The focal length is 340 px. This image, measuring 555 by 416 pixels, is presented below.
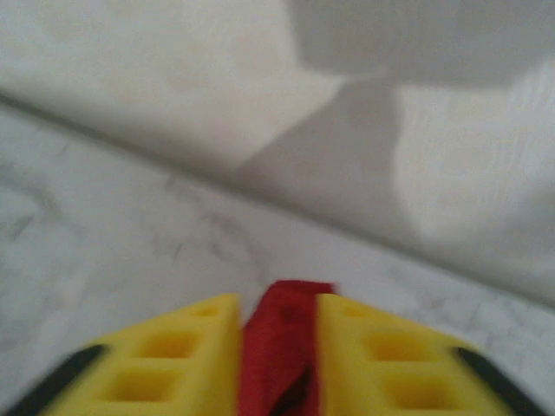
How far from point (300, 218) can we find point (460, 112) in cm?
14.8

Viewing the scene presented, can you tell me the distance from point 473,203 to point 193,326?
21.0 centimetres

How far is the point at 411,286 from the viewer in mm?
295

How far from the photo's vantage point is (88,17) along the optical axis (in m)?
0.156

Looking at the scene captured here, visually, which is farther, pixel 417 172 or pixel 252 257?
pixel 252 257

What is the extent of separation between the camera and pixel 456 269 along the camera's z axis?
1.052 feet

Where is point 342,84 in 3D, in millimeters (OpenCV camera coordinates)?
(31, -57, 157)

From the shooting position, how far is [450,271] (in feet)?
1.046

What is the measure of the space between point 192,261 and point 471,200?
0.623 feet

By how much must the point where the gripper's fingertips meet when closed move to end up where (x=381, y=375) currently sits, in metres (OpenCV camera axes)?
(0.017, -0.001, -0.038)

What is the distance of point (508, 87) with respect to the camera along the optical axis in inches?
5.45

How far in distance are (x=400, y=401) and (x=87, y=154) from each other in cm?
24.0

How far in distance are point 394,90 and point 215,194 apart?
15.0 centimetres

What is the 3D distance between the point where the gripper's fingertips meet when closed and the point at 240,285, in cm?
15.0

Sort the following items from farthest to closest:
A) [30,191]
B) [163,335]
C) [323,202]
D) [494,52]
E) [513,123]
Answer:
[323,202] → [30,191] → [513,123] → [494,52] → [163,335]

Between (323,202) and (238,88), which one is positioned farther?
(323,202)

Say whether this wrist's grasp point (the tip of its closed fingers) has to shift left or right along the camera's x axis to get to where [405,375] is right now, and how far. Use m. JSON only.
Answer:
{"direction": "right", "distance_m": 0.021}

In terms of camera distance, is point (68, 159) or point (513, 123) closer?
point (513, 123)

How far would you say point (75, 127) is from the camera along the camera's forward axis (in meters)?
0.237

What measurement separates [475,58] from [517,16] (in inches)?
0.73

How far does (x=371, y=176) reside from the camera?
0.220 meters

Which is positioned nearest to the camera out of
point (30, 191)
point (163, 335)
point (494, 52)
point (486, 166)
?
point (163, 335)

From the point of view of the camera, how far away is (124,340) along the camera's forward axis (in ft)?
0.219

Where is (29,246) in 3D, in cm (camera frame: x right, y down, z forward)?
(-14.8, 2.4, 20.1)

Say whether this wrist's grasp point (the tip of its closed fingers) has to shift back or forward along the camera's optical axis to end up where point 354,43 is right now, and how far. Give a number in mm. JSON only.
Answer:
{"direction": "forward", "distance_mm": 42}

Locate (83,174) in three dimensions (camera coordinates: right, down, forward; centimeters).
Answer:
(-12.9, -2.1, 22.6)

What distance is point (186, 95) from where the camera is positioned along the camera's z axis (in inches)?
7.47
